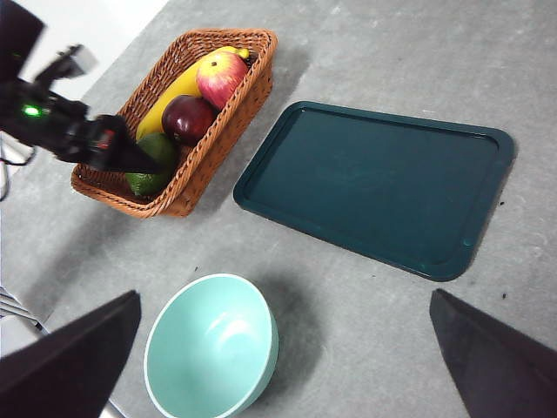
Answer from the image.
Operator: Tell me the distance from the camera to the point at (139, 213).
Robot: 42.8 cm.
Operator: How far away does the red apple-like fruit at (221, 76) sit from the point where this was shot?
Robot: 48.7 cm.
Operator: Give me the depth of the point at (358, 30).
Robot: 54.4 cm.
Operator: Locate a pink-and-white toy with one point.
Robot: Pink-and-white toy not visible.
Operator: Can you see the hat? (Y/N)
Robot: N.
